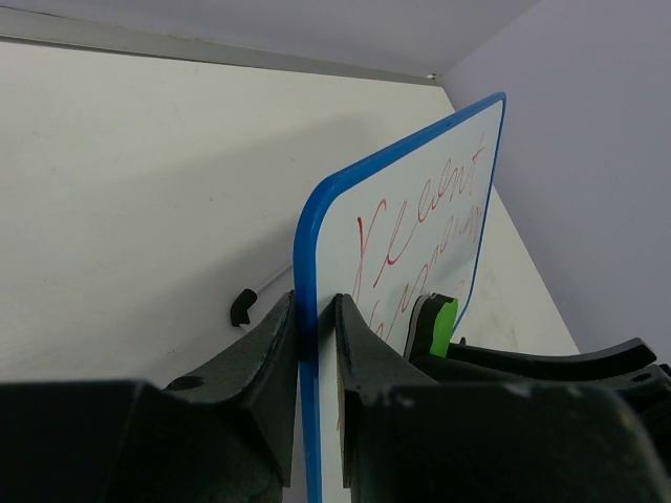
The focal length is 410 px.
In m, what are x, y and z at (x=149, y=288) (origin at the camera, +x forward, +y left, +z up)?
(0.228, 0.102, -0.018)

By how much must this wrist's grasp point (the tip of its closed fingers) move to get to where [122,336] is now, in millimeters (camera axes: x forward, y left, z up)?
(60, 103, -24)

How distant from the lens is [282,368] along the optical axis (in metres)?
0.093

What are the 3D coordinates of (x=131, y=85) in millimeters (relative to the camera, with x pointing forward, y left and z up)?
(267, 132, 112)

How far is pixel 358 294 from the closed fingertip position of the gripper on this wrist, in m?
0.020

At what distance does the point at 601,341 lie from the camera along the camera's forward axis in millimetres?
694

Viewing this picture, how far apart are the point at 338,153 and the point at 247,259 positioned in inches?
6.74

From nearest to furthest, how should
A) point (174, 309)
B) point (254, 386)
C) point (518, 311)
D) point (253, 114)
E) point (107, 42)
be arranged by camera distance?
point (254, 386) < point (174, 309) < point (107, 42) < point (253, 114) < point (518, 311)

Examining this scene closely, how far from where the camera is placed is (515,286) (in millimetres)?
589

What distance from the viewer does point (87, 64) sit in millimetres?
251

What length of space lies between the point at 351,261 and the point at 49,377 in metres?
0.147

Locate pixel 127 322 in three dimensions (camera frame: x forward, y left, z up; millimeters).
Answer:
(214, 107, -34)

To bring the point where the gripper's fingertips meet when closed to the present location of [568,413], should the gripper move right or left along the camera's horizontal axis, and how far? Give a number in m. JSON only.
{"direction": "right", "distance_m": 0.024}

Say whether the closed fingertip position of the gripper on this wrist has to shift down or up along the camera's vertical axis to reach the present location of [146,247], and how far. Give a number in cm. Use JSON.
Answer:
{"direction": "up", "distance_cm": 2.2}

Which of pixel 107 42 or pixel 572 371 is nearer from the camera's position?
pixel 572 371

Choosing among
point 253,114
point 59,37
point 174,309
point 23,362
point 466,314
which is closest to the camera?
point 23,362

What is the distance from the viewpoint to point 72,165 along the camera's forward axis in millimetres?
223

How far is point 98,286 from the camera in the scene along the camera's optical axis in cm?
21.0

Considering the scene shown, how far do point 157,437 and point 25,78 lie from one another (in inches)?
10.46

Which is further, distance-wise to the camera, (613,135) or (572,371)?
(613,135)

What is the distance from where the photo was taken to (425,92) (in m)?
0.625

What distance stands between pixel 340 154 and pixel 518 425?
1.282 feet

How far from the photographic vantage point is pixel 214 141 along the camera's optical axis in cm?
29.9

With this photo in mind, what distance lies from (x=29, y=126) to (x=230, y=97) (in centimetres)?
14.8

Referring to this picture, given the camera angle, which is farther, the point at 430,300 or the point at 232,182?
the point at 232,182

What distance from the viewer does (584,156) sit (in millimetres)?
636

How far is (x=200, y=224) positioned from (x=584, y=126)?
0.619 metres
